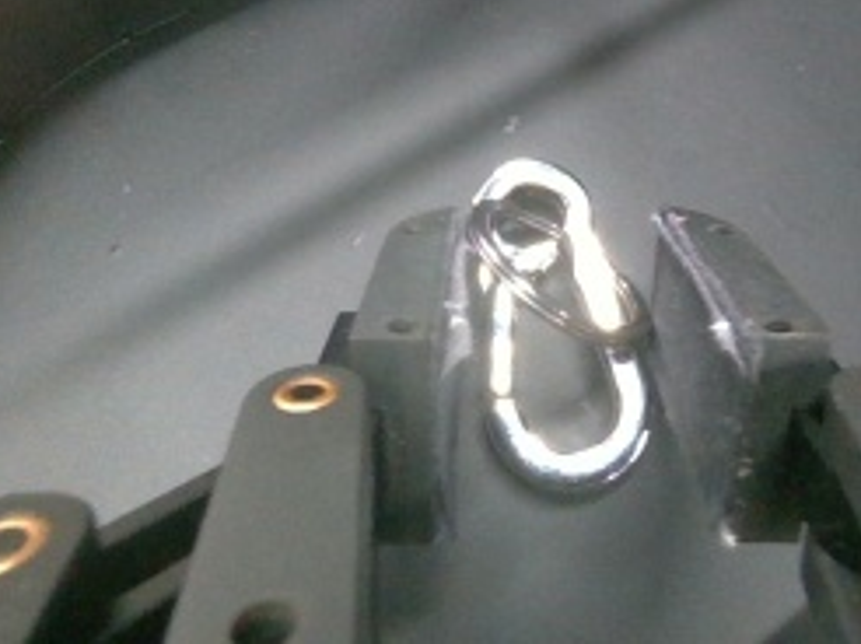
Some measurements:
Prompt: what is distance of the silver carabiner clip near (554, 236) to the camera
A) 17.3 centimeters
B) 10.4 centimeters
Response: B) 10.4 centimeters

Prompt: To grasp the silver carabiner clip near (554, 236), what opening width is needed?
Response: 2.0 centimeters.

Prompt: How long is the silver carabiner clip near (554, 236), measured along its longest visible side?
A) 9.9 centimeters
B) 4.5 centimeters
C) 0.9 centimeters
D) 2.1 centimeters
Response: B) 4.5 centimeters

